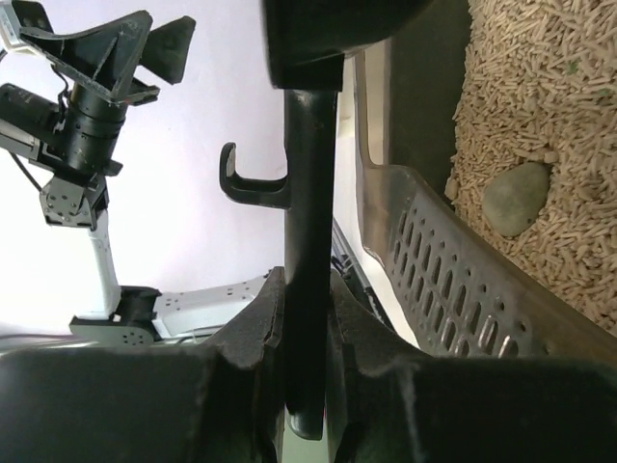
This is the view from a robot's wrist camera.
Seen from the camera, the scoop handle at x=308, y=241 lies further off than the point at x=199, y=367 by about 6.1 cm.
From the camera's viewpoint, the farther of the point at x=277, y=175 and the point at x=398, y=260 is the point at x=277, y=175.
In terms of distance to the camera, between the point at x=429, y=266 and the point at x=463, y=269 the larger belongs to the point at x=429, y=266.
The camera sees the point at x=521, y=350 at a depth of 10.1 cm.
A string stretched from the scoop handle at x=308, y=241 to the point at x=463, y=269 would measure 6.6 cm.
The distance between the lens and the point at x=179, y=219 is 90.5 cm.
